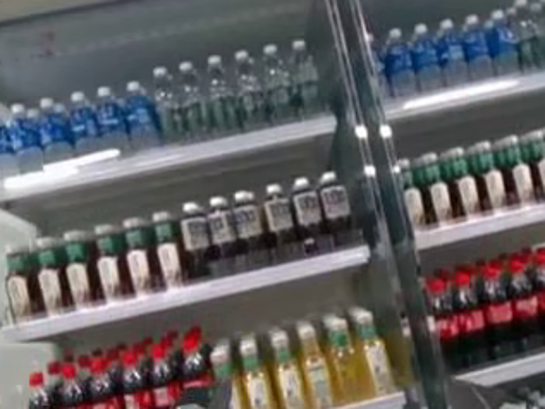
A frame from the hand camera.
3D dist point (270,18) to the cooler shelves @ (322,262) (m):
0.7
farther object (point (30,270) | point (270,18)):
point (270,18)
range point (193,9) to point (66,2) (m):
0.3
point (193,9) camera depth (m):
1.5
